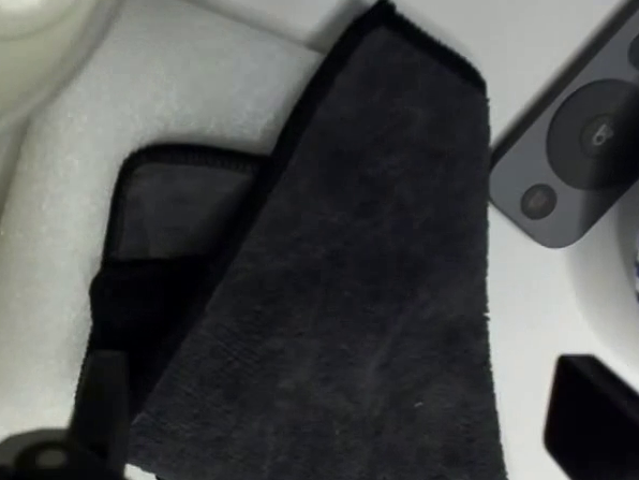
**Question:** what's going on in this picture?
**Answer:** a folded dark grey cloth lies on a white surface, partly over a white foam-like sheet, with a grey device with round buttons off to the upper right.

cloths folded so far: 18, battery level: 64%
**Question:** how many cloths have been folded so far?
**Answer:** 18 cloths have been folded so far.

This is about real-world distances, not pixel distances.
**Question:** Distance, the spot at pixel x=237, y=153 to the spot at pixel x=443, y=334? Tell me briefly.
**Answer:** Roughly 100 mm in a straight line.

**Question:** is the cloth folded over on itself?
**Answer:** yes, it's folded over.

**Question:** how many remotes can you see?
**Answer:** just one

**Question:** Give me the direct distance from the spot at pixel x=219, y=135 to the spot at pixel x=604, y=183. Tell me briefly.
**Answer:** About 142 mm.

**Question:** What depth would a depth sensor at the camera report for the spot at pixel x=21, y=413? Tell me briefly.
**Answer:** Maybe 298 mm.

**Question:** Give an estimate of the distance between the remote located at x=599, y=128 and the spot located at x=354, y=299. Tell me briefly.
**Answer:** I'd say 107 mm.

